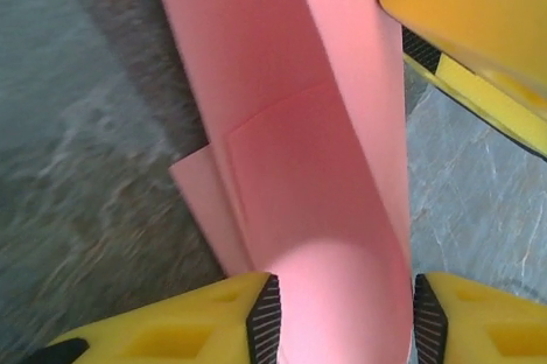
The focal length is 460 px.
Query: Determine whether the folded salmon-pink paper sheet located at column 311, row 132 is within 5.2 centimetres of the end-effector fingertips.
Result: yes
